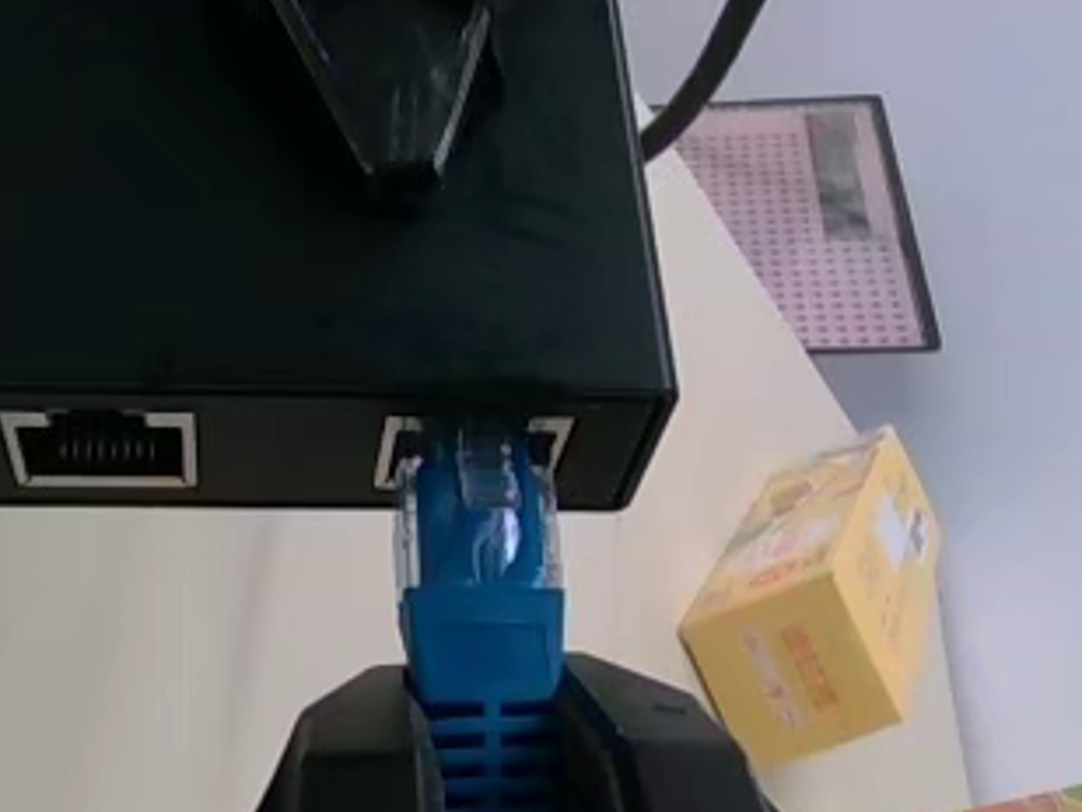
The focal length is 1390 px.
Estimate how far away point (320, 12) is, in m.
0.109
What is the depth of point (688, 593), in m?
0.520
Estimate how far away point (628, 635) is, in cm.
47.0
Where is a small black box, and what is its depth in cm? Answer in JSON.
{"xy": [162, 302], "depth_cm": 10.5}
